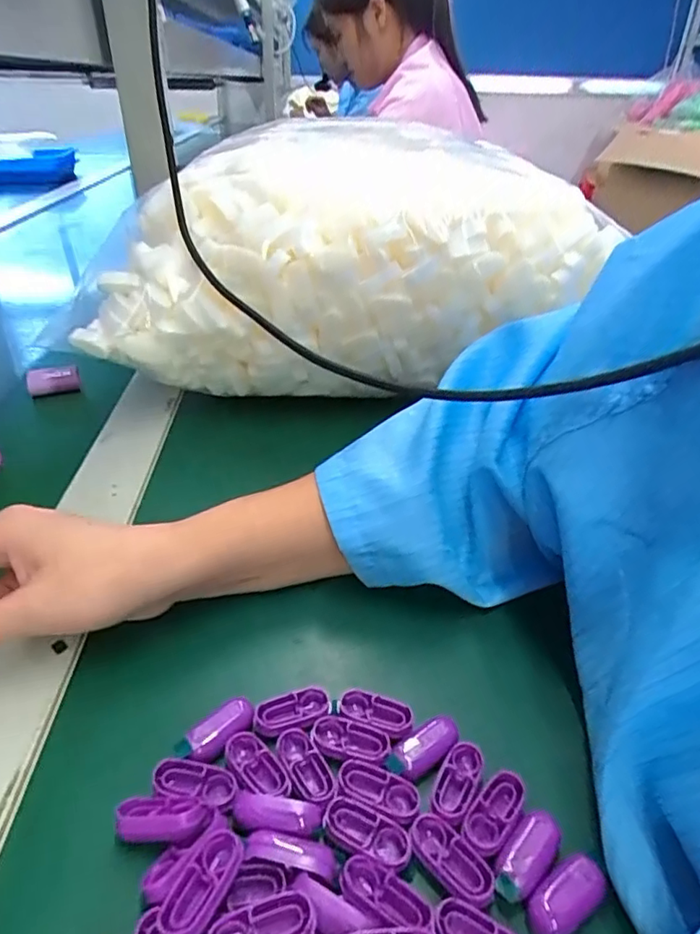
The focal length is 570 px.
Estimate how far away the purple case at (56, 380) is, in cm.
52.7
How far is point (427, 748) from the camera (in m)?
0.242
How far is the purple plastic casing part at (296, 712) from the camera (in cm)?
25.5
